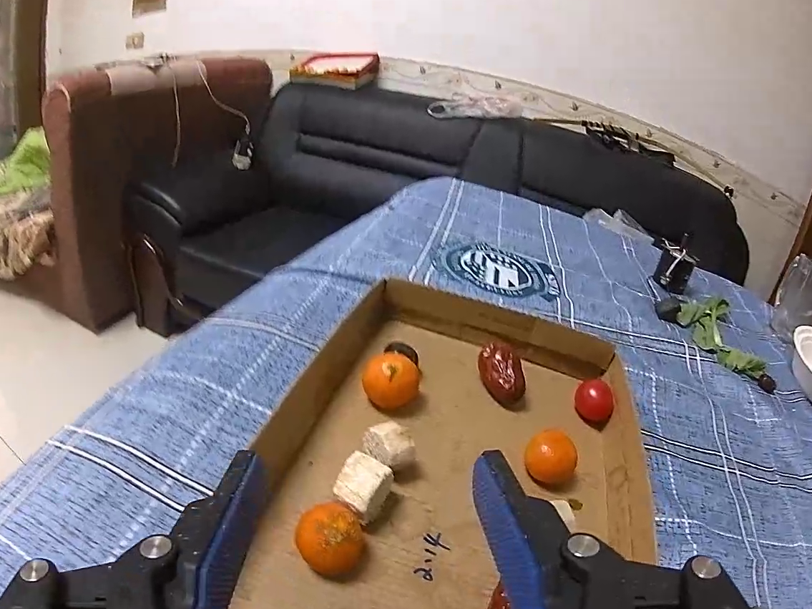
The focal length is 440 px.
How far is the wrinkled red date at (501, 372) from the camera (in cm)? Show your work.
Actual size ≈ 4.6 cm
Edge pixels: (494, 342), (509, 405)
Size in the image = √((509 - 494)² + (405 - 342)²) = 65 px
Distance = focal length × actual size / size in the image = 440 × 4.6 / 65 = 31.1 cm
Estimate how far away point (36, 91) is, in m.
2.049
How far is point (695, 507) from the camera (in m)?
0.235
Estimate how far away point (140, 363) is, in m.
1.360
